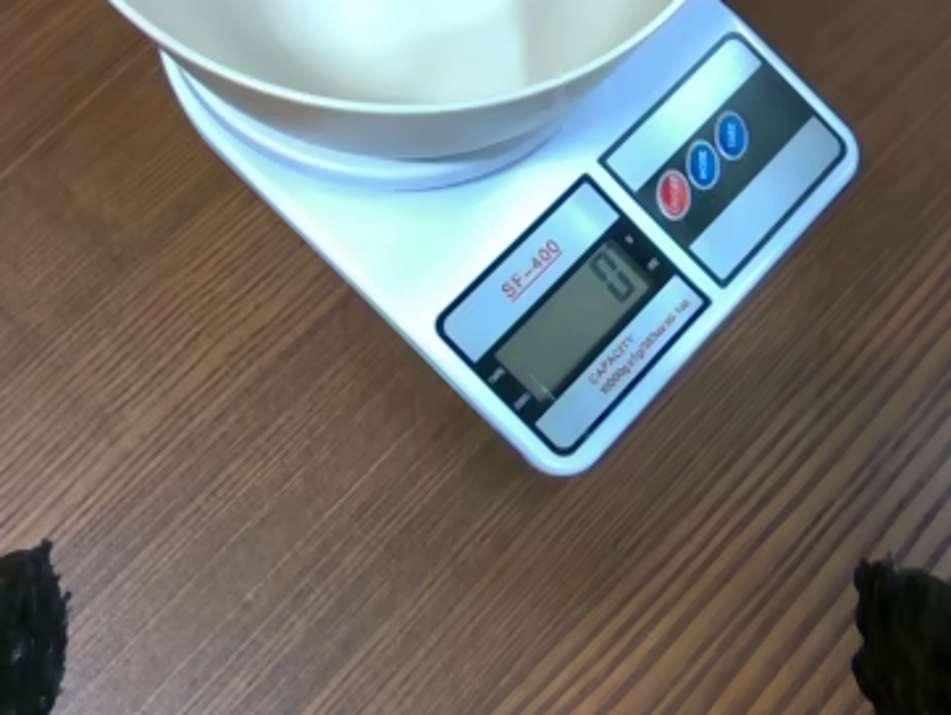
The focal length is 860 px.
How far are the fingers' ends from the white scale near (558, 258)? (Unit: cm) Leave out the unit.

17.0

